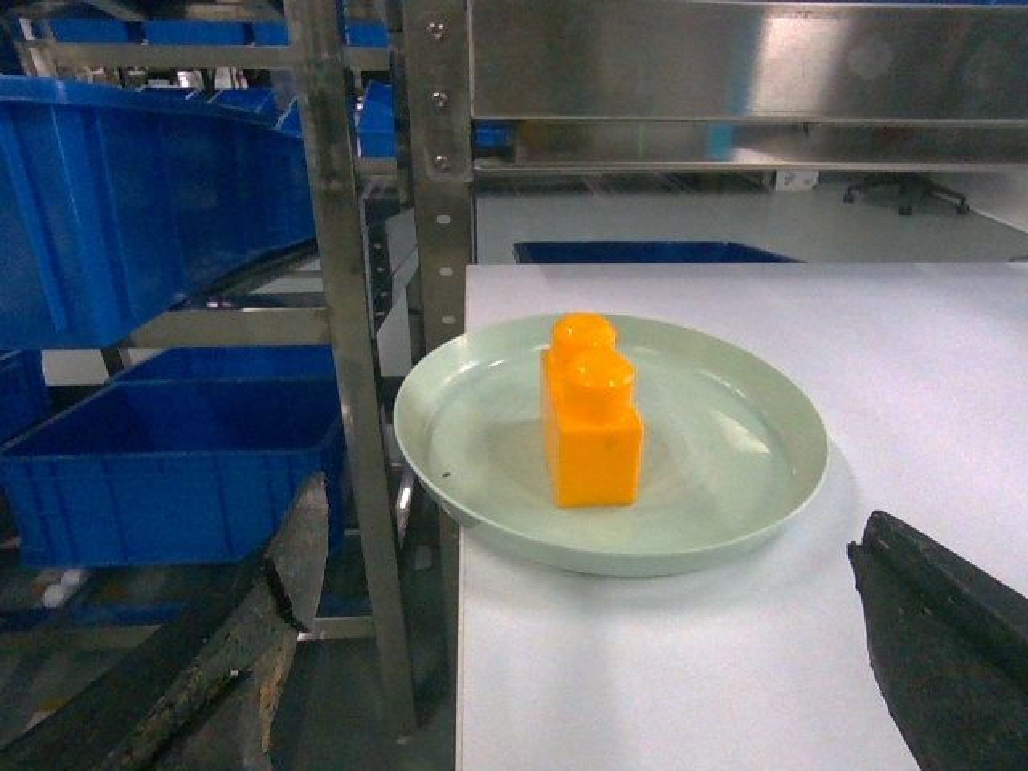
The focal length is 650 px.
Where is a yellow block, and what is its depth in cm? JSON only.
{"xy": [590, 418], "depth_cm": 25.3}
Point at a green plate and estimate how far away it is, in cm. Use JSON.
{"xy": [736, 440], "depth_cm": 31.1}
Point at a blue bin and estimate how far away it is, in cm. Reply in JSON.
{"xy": [116, 474], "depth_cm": 81.8}
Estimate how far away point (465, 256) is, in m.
0.61
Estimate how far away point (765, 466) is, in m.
0.29
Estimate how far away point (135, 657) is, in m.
0.07
